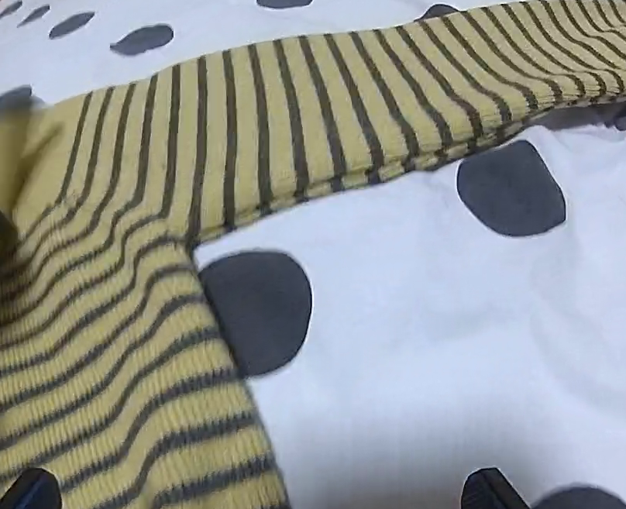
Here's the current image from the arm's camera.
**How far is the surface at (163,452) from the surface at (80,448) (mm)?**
about 49 mm

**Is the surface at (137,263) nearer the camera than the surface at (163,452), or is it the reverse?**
the surface at (163,452)

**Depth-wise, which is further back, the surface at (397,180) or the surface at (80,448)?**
the surface at (397,180)

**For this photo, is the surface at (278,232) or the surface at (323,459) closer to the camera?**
the surface at (323,459)

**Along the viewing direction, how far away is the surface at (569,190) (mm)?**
about 217 mm

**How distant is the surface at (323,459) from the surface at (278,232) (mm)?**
about 106 mm

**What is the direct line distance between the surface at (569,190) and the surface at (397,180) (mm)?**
about 89 mm

